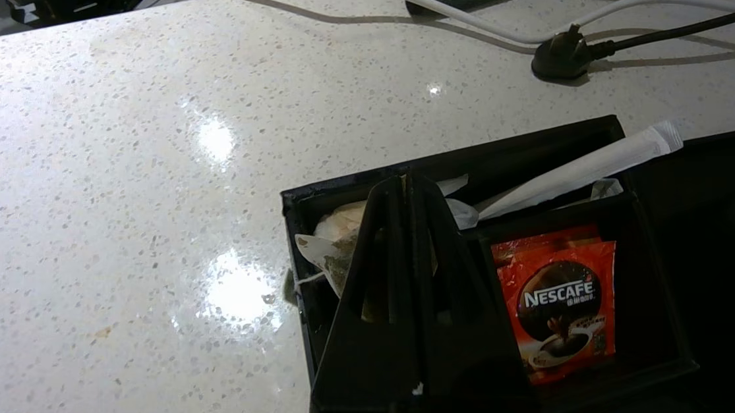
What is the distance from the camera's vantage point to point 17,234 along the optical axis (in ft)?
0.879

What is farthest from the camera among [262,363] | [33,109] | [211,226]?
[33,109]

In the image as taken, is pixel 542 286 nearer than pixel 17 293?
Yes

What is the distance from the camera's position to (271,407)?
0.230 metres

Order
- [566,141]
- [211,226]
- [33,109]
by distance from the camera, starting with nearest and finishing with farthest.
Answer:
[566,141], [211,226], [33,109]

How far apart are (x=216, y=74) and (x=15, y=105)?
145 millimetres

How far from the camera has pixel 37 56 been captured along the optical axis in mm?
322

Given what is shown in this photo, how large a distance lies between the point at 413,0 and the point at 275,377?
27.8 centimetres

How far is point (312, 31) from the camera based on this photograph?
33.1cm

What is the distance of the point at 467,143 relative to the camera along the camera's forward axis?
0.980ft

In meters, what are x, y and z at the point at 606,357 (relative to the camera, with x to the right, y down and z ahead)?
(0.127, 0.080, 0.222)

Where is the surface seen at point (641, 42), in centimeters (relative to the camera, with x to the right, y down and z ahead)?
(20.7, -12.4, 31.4)

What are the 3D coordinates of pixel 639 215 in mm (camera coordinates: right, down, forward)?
(125, 4, 192)

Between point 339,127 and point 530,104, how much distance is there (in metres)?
0.143

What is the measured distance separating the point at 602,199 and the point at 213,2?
321 mm

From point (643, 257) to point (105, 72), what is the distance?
1.206 ft

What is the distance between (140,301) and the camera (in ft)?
0.827

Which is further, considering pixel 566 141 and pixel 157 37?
pixel 157 37

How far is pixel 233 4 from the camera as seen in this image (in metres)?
0.342

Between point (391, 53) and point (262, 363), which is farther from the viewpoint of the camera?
point (391, 53)

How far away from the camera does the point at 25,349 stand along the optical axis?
0.793ft

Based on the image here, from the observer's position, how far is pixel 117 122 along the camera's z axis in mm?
300

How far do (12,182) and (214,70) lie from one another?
0.154 m
